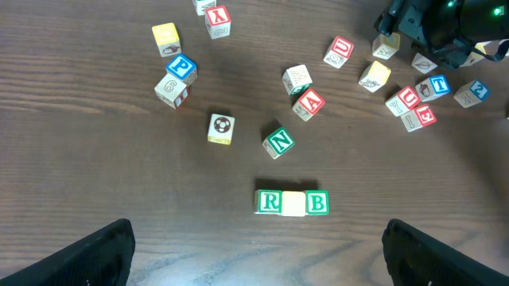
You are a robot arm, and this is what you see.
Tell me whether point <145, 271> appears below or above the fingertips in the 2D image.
Below

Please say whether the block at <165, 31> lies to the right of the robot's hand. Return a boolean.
False

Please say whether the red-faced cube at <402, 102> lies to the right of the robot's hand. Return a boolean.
True

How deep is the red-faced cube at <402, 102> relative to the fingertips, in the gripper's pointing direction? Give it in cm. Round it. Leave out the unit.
30

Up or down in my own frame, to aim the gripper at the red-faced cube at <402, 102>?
down

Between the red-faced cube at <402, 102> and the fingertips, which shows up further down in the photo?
The fingertips

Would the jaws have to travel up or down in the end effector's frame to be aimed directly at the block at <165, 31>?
up

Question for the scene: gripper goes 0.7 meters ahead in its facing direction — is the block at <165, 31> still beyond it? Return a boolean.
False

